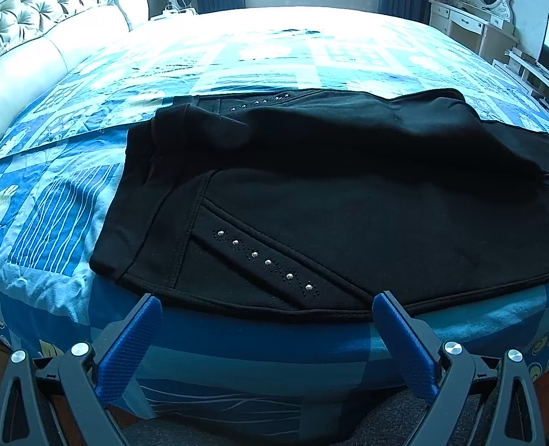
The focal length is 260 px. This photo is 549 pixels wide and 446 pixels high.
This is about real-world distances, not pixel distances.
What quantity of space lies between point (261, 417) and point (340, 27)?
3.631 feet

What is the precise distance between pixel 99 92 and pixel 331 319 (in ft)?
2.36

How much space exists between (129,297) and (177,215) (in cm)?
8.3

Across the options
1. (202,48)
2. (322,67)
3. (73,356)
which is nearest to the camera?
(73,356)

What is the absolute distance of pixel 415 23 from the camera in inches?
41.62

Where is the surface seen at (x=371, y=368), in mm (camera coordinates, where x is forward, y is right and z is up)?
(164, 75, -111)

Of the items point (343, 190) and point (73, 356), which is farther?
point (343, 190)

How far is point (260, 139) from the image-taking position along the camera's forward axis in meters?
0.26

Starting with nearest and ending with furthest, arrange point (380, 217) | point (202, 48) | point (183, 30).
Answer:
point (380, 217)
point (202, 48)
point (183, 30)

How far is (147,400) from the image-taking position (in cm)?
19.0

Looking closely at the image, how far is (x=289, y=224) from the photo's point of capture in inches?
8.12

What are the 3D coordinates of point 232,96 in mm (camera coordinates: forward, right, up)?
(363, -65, 196)

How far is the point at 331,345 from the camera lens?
0.17 metres

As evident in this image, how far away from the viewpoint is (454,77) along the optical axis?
0.49m

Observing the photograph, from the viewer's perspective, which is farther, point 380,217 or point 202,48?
point 202,48

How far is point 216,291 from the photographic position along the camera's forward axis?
17.6cm

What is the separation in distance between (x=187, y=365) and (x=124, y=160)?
0.24m

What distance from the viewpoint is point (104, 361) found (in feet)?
0.20

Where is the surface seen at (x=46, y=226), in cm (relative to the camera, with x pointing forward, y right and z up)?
(23.5, -29.2, -0.6)

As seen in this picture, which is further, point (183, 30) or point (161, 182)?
point (183, 30)

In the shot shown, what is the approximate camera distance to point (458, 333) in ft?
0.51

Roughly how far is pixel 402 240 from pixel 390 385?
0.412 feet

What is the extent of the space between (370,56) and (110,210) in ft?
2.16
